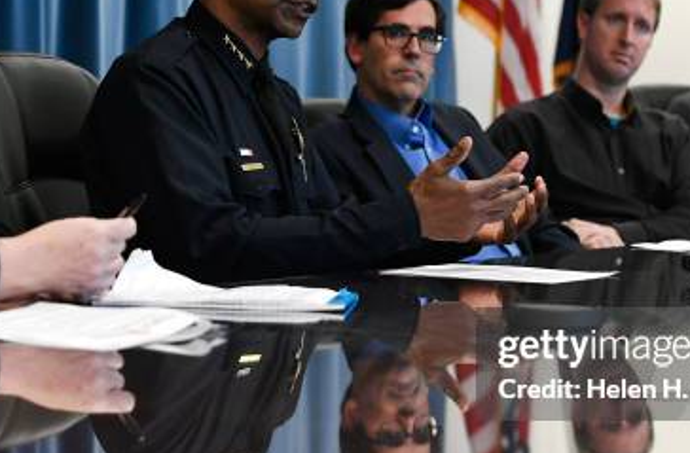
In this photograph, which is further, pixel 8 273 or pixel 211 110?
pixel 211 110

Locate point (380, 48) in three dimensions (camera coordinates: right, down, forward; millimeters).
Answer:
(76, -384, 3273)

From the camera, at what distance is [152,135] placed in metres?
2.29

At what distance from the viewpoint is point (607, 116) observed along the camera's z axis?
384 centimetres

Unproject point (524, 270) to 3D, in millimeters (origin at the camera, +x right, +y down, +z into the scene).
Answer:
(245, 60, 2074)

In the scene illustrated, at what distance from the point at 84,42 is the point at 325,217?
1.69m

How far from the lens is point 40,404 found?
1.01 metres

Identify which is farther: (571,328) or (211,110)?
(211,110)

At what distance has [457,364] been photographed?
123 centimetres

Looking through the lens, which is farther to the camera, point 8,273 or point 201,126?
point 201,126

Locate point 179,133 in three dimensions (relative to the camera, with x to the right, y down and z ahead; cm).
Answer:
(-25, -14, 230)

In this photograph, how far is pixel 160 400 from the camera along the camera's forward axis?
104 cm

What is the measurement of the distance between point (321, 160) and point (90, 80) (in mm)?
494

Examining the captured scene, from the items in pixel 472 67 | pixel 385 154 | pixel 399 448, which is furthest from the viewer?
pixel 472 67

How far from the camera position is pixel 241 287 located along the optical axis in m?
1.71

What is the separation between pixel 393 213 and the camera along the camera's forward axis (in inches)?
85.0

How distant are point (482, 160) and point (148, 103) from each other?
1.11 metres

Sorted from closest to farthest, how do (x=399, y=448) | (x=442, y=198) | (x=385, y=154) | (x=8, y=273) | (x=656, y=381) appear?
(x=399, y=448) → (x=656, y=381) → (x=8, y=273) → (x=442, y=198) → (x=385, y=154)

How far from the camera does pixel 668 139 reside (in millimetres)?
3921

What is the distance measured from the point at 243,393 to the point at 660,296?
2.71 ft

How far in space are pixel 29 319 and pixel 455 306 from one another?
487 millimetres

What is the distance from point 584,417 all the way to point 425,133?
7.38ft

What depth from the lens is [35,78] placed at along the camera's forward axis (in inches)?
96.1
